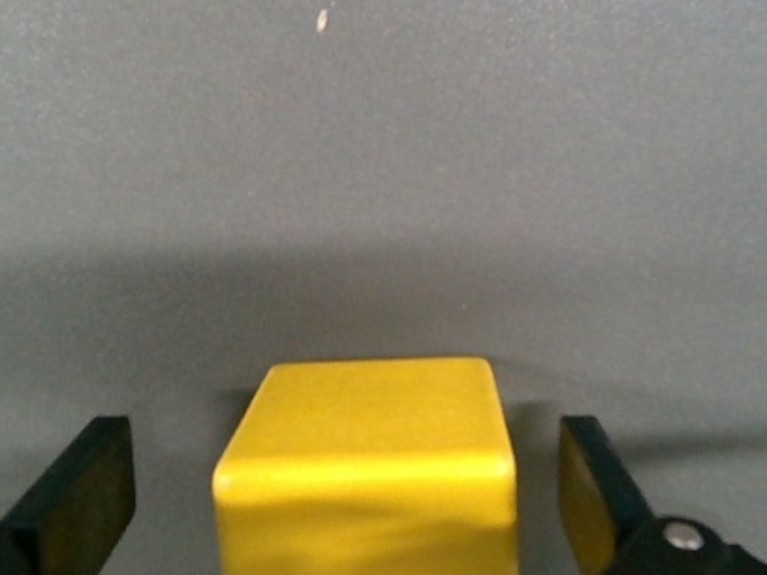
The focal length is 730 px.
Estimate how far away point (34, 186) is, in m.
0.163
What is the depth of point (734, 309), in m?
0.161
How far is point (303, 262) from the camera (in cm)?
16.3
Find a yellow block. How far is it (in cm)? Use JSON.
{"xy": [363, 487], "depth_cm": 11.4}
